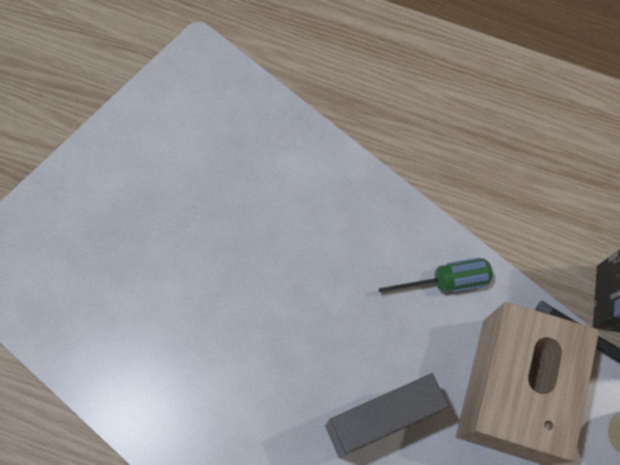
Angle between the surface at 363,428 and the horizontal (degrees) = 0
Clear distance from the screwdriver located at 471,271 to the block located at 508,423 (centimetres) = 2.3
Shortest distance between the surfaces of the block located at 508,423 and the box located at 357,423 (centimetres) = 1.9
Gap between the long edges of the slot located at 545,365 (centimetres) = 1.9
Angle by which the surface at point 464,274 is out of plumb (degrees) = 83
